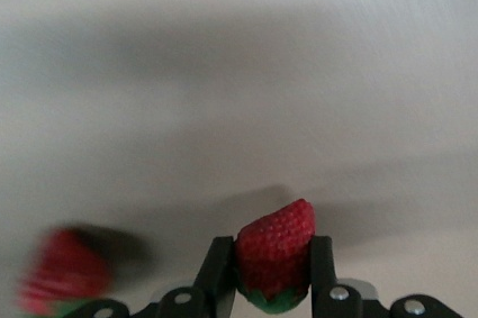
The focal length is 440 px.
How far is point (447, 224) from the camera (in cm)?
19.8
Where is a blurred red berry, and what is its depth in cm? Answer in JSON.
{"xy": [65, 276], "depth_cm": 17.6}
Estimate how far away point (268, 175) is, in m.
0.190
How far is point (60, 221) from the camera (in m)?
0.191
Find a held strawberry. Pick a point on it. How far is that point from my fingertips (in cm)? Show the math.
Where the fingertips would meet: pixel (272, 262), depth ~ 16.4 cm
Held strawberry: pixel (273, 254), depth ~ 14.9 cm
Ahead = object depth - fingertip depth = 14.9 - 16.4 = -1.5 cm
Right of the fingertips ~ 0.2 cm
Down from the fingertips ~ -0.8 cm
Straight-line distance = sqrt(ahead**2 + right**2 + down**2) = sqrt((-1.5)**2 + 0.2**2 + (-0.8)**2) = 1.7 cm
